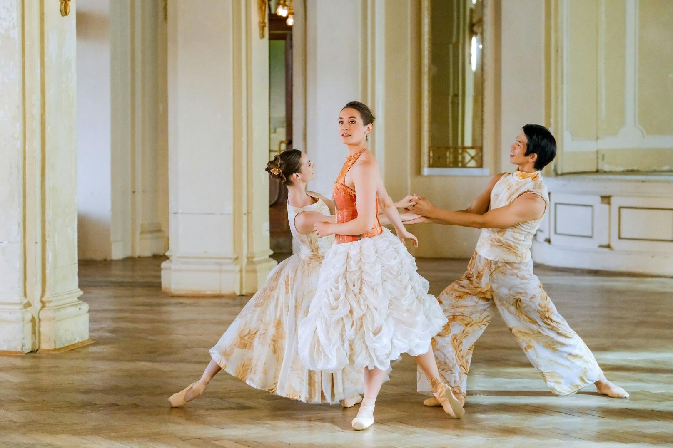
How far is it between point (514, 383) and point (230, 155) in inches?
225

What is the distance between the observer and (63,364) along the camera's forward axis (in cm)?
890

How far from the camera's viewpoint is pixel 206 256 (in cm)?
1347

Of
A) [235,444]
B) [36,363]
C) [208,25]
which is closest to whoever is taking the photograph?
[235,444]

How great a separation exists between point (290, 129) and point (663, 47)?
514 centimetres

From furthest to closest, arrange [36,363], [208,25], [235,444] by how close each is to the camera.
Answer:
[208,25]
[36,363]
[235,444]

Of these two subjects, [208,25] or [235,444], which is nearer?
[235,444]

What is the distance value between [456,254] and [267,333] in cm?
1193

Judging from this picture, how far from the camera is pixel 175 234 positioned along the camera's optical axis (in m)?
13.6

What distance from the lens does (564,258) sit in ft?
56.3

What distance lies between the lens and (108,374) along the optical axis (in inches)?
332

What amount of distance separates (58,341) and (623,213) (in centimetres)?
835

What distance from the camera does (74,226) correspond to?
10059 millimetres

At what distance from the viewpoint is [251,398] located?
7.50 meters

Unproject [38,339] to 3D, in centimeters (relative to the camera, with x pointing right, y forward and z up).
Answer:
(-187, 957, -72)

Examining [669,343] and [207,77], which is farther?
[207,77]

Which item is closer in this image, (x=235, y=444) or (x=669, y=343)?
(x=235, y=444)

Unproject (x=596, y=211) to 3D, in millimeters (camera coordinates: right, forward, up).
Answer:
(2833, 16697, 141)

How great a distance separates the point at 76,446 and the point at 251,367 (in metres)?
1.14

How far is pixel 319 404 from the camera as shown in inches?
289

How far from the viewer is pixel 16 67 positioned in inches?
370

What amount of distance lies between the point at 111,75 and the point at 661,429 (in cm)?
1264

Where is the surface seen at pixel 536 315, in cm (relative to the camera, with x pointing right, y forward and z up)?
(94, 718, -43)
